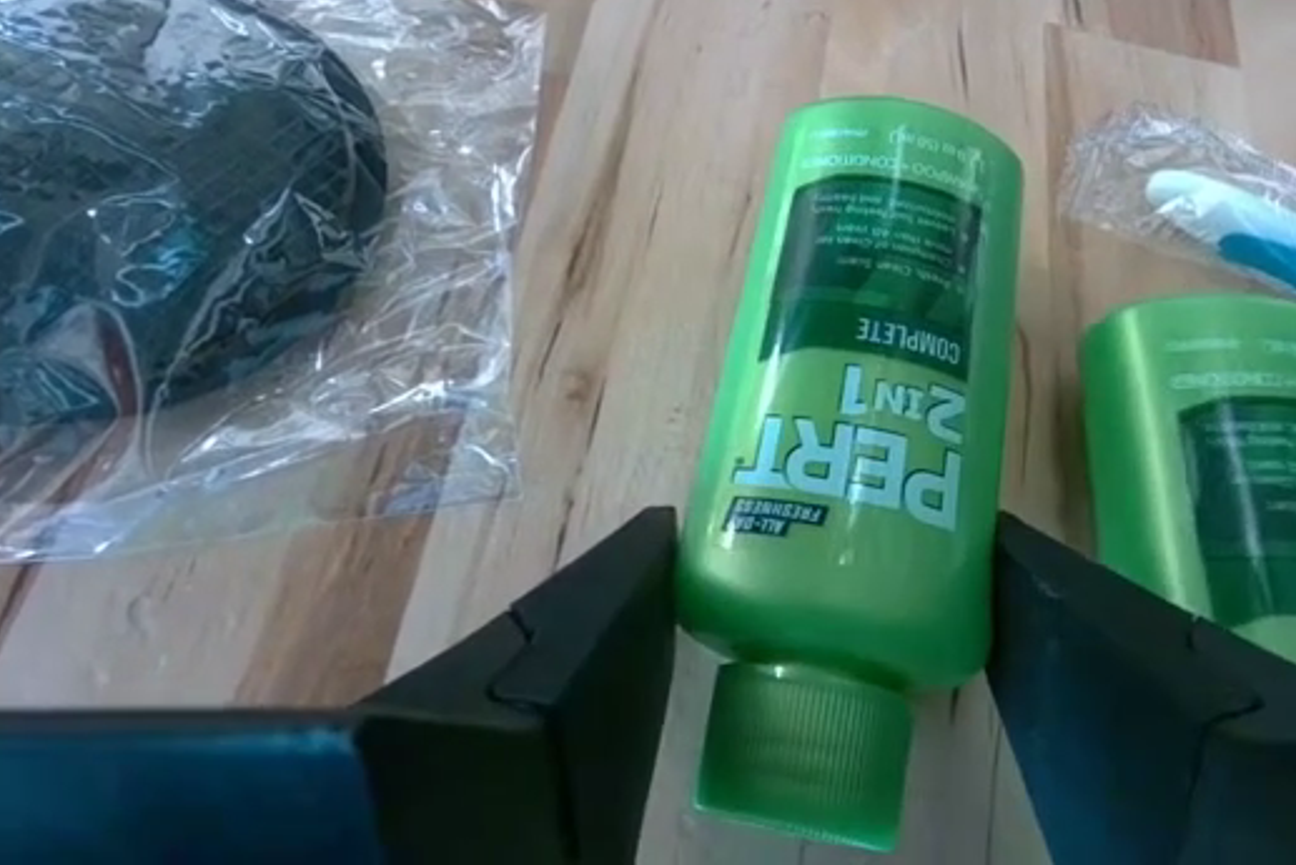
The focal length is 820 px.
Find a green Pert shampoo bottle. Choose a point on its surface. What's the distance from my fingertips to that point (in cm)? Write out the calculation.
Where the fingertips would meet: pixel (825, 561), depth ≈ 11.0 cm
Green Pert shampoo bottle: pixel (848, 480), depth ≈ 9.4 cm
Forward = object depth - fingertip depth = 9.4 - 11.0 = -1.6 cm
Right of the fingertips ≈ 0.1 cm
Down from the fingertips ≈ -1.2 cm
Total distance = sqrt(forward^2 + right^2 + down^2) = sqrt((-1.6)^2 + 0.1^2 + (-1.2)^2) = 2.0 cm
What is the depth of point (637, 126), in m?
0.140
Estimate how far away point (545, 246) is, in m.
0.128
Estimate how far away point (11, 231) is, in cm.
10.2
